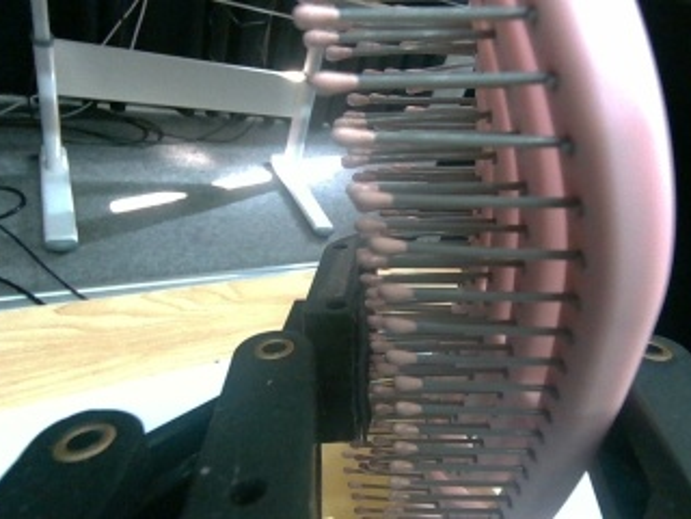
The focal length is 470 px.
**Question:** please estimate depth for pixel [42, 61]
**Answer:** ~4.2 feet

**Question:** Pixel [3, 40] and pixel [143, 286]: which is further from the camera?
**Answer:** pixel [3, 40]

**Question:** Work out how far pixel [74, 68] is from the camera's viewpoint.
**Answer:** ~4.4 feet

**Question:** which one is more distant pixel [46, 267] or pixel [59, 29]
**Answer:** pixel [59, 29]

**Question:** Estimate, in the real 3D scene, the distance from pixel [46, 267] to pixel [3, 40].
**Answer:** ~2.7 feet

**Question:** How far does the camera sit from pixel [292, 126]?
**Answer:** ~5.6 feet

